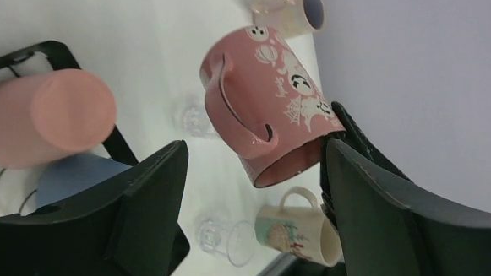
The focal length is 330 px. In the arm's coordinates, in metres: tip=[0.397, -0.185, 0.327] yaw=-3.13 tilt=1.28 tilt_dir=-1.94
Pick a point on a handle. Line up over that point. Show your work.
Handle: at (238, 138)
Where the gripper would land: (37, 165)
Offset right in the picture ≈ 0.043 m
Offset up in the picture ≈ 0.013 m
Picture right, in the arm's axes = (cos(yaw), sin(yaw)) = (cos(-3.13), sin(-3.13)) = (-1.000, -0.012)
Picture up, in the arm's axes = (-sin(yaw), cos(yaw)) = (0.012, -1.000)
Move = offset right · picture right + offset up · picture up = 0.043 · (-1.000, -0.012) + 0.013 · (0.012, -1.000) = (-0.043, -0.014) m
Goal = tip + move = (0.397, -0.185) + (-0.043, -0.014) = (0.354, -0.199) m
Distance to move = √((-0.043)² + (-0.014)²) = 0.045 m
Lined up before the move (within 0.02 m)? 0.045 ≥ 0.02, so no
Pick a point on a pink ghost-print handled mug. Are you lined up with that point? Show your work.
Pink ghost-print handled mug: at (267, 109)
Where the gripper would land: (37, 165)
Offset right in the picture ≈ 0.066 m
Offset up in the picture ≈ 0.034 m
Picture right, in the arm's axes = (cos(yaw), sin(yaw)) = (cos(-3.13), sin(-3.13)) = (-1.000, -0.012)
Picture up, in the arm's axes = (-sin(yaw), cos(yaw)) = (0.012, -1.000)
Move = offset right · picture right + offset up · picture up = 0.066 · (-1.000, -0.012) + 0.034 · (0.012, -1.000) = (-0.066, -0.035) m
Goal = tip + move = (0.397, -0.185) + (-0.066, -0.035) = (0.331, -0.220) m
Distance to move = √((-0.066)² + (-0.035)²) = 0.075 m
Lined up (within 0.02 m)? 0.075 ≥ 0.02, so no
